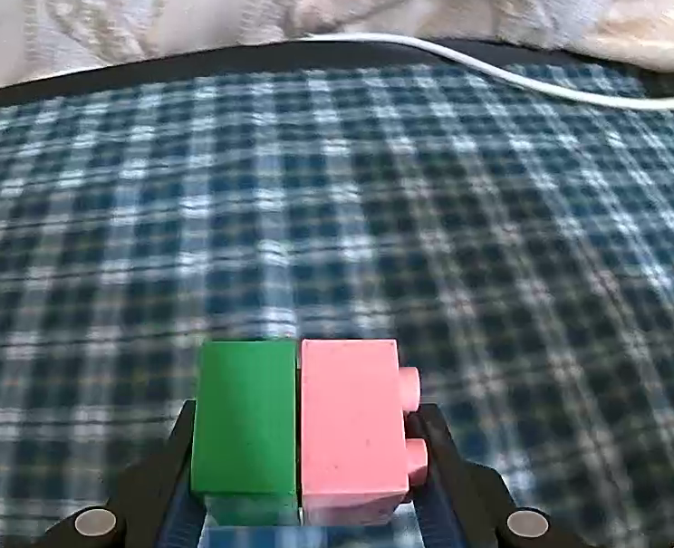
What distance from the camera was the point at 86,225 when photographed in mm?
264

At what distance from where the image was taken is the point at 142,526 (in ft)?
0.244

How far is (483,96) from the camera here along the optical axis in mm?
362

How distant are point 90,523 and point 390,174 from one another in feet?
0.822

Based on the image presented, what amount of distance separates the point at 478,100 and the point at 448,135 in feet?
0.179

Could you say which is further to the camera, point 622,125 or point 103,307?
point 622,125

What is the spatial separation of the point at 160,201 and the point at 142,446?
0.136 m

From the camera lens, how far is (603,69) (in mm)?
399

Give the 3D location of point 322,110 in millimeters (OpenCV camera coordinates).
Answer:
(-8, -103, 341)

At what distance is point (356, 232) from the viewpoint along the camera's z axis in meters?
0.265

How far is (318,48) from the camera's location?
394 mm

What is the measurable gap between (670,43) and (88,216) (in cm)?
43.2

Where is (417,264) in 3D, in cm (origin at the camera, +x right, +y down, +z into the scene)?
(3.6, -0.4, 25.2)

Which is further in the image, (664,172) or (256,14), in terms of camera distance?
(256,14)

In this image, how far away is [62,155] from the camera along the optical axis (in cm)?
30.5

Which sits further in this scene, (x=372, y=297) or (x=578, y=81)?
(x=578, y=81)

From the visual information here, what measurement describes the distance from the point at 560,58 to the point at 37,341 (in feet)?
1.353

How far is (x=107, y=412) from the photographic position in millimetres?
194

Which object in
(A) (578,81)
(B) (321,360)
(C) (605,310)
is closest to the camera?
(B) (321,360)

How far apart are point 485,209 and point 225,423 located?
21.6cm

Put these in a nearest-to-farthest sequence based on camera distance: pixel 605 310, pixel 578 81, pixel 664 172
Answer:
pixel 605 310 → pixel 664 172 → pixel 578 81

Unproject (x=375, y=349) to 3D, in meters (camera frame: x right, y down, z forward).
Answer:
(0.008, 0.015, 0.108)

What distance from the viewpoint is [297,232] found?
0.861ft
